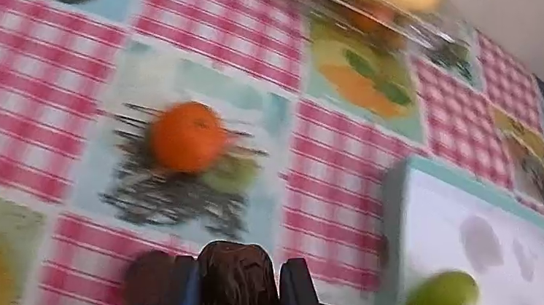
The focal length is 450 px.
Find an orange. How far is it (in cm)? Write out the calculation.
Location: (188, 136)
Edge pixels: (162, 164), (214, 112)
Span in the image = sqrt((214 - 162)^2 + (164 - 112)^2) = 74 px
Real span: about 3.9 cm
Depth = focal length * real span / span in the image = 450 * 3.9 / 74 = 23.7 cm
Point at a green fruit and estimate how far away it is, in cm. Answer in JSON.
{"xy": [443, 300], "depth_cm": 24.4}
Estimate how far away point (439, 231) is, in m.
0.307
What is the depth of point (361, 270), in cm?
26.9
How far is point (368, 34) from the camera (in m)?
0.383
